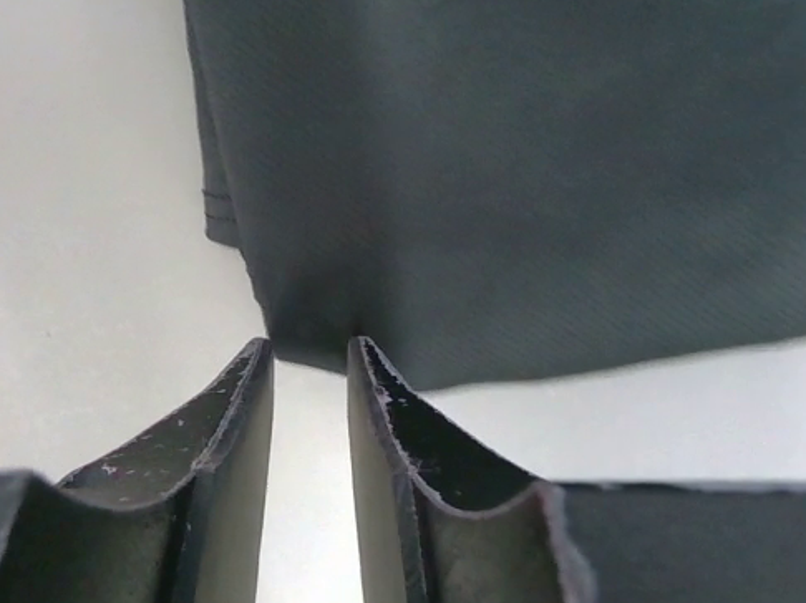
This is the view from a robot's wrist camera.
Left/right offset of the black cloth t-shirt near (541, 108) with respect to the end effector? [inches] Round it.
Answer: Close to 2 in right.
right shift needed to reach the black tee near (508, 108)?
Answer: Yes
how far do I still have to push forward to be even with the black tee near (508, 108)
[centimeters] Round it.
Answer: About 3 cm, forward only.
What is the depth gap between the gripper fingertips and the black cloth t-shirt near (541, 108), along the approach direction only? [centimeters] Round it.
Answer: 3 cm or so.
